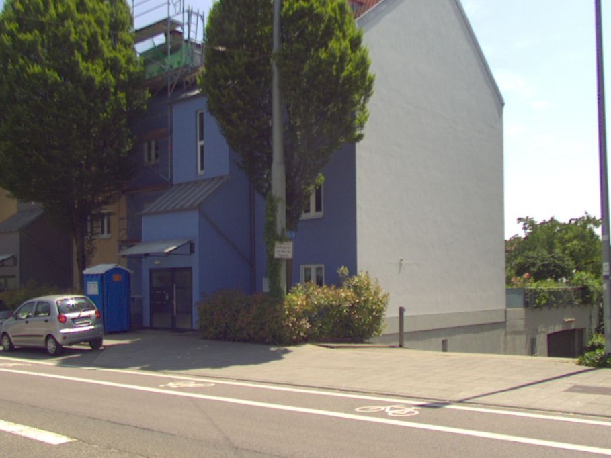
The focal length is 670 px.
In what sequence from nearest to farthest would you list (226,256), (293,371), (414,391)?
(414,391) < (293,371) < (226,256)

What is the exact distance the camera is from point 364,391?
10709 millimetres

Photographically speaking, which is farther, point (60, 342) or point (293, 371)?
point (60, 342)

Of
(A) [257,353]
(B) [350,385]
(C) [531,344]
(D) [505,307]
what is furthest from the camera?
(C) [531,344]

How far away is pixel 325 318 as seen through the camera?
719 inches

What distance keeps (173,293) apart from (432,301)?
30.1ft

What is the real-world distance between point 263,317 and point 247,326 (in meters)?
0.53

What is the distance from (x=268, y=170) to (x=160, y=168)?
343 inches

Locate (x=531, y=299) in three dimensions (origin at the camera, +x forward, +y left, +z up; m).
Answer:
(32.12, -10.48, -3.25)

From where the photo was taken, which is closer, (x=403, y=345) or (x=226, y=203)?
(x=403, y=345)

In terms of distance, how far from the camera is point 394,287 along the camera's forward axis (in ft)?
72.7

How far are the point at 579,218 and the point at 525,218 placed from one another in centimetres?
376

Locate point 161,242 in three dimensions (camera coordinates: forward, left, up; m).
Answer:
(22.22, 4.84, -0.43)

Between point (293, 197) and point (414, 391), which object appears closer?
point (414, 391)

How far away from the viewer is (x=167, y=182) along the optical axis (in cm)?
2454

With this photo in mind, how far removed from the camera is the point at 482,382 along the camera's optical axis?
11337mm

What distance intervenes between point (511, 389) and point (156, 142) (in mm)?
18828

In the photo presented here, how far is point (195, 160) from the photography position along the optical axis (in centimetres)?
2356

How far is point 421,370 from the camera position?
12.9 meters

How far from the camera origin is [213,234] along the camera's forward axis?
21676 mm

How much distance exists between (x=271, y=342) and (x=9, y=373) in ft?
22.2

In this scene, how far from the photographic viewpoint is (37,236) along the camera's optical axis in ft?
94.1

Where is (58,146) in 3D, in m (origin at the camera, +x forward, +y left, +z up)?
(23.04, 8.65, 2.81)
